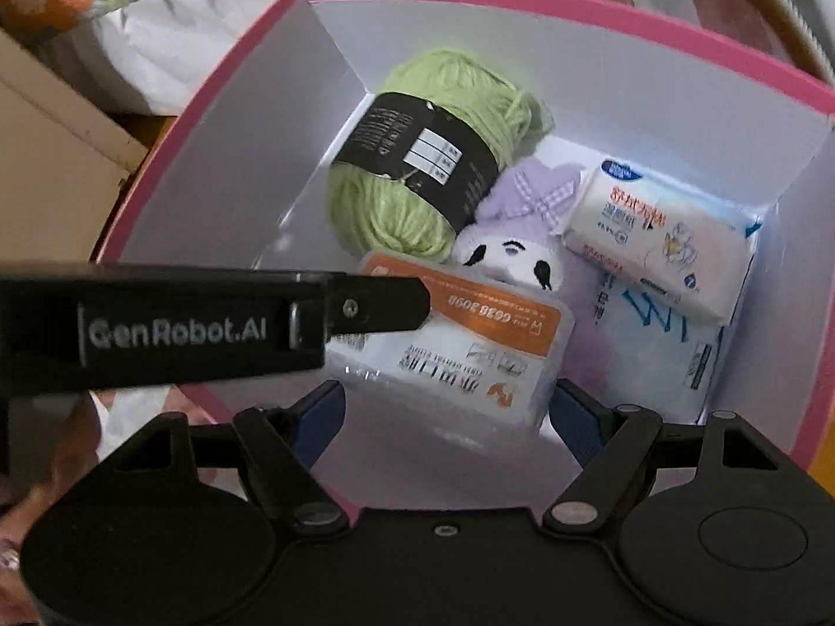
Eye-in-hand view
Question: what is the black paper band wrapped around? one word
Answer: Yarn

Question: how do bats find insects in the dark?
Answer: Many bats use echolocation, making high-pitched calls and listening for the echoes.

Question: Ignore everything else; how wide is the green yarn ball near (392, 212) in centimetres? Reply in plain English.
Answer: The real width of the green yarn ball near (392, 212) is roughly 7.0 cm.

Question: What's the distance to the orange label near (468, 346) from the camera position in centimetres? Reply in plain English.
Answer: Measured from the camera, the orange label near (468, 346) is 12.0 cm away.

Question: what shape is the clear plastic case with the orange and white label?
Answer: rectangular, with rounded corners

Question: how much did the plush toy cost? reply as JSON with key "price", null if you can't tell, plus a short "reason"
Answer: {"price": null, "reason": "no price can be seen in the photo"}

